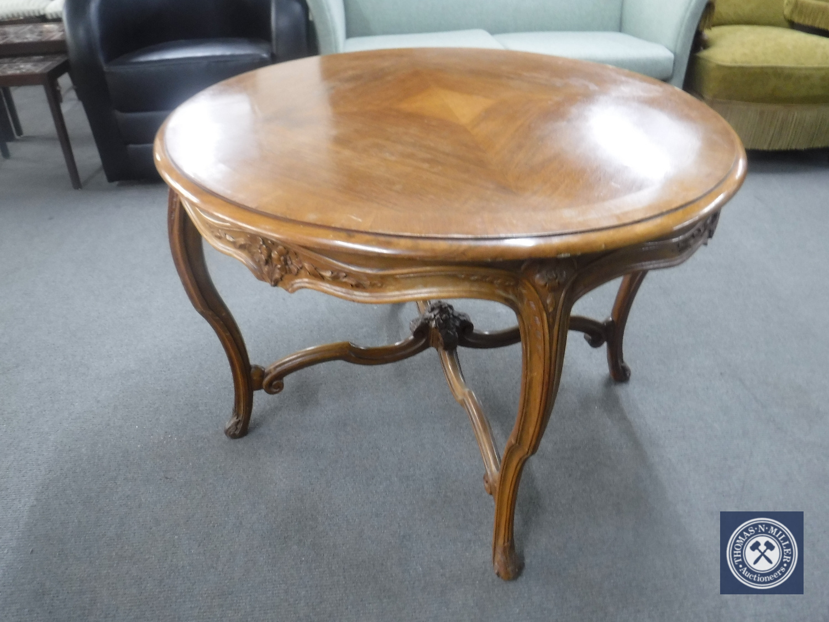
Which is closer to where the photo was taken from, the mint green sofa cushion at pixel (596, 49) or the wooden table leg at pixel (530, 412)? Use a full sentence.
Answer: Comparing the mint green sofa cushion at pixel (596, 49) and the wooden table leg at pixel (530, 412), the smaller distance from the camera belongs to the wooden table leg.
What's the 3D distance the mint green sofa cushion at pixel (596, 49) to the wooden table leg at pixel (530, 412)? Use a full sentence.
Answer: Measured point to point, the mint green sofa cushion at pixel (596, 49) and the wooden table leg at pixel (530, 412) are 7 feet apart.
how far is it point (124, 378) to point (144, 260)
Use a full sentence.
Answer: The segment joining point (124, 378) and point (144, 260) has a length of 2 feet.
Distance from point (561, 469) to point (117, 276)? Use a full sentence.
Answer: The direct distance between point (117, 276) and point (561, 469) works out to 5 feet.
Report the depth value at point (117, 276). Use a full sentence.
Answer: In this image, the depth of point (117, 276) is roughly 8 feet.
